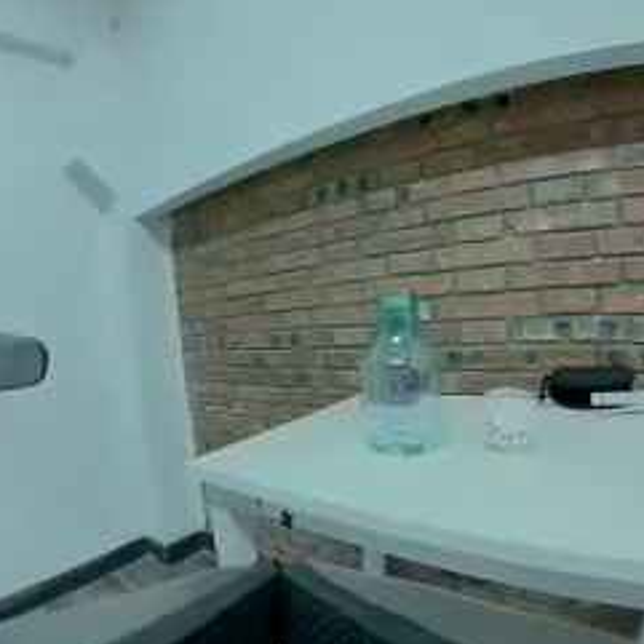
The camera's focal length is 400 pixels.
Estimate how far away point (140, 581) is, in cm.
150.8
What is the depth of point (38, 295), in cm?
135.2
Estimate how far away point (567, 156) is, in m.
0.687
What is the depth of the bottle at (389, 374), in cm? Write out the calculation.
Physical size ≈ 11.5 cm
Edge pixels: (362, 374), (439, 374)
Size in pixels = 439 - 362 = 77 px
Distance from the camera = focal length × physical size / size in pixels = 400 × 11.5 / 77 = 59.7 cm
